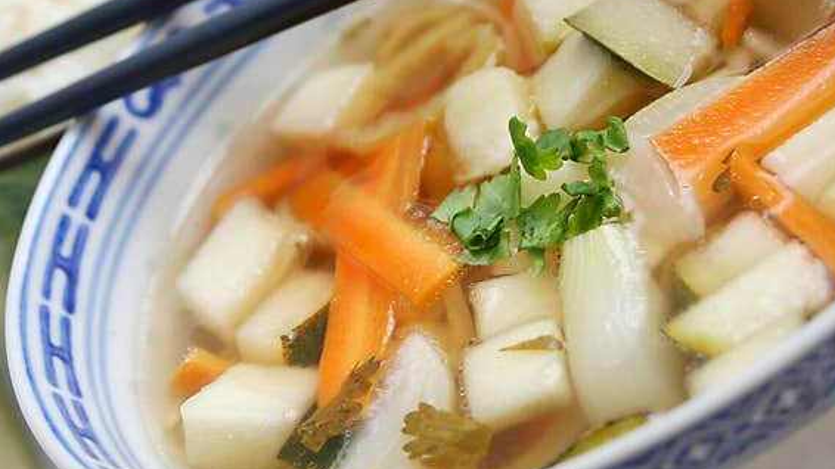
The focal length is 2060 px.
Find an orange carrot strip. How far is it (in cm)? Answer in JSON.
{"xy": [356, 279], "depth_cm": 29.7}
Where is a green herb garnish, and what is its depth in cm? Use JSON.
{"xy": [549, 211], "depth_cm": 27.9}
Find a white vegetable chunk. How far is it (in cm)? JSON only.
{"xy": [615, 328], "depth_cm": 26.2}
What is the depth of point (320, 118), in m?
0.334
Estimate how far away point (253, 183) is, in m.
0.333
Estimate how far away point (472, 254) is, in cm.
28.4
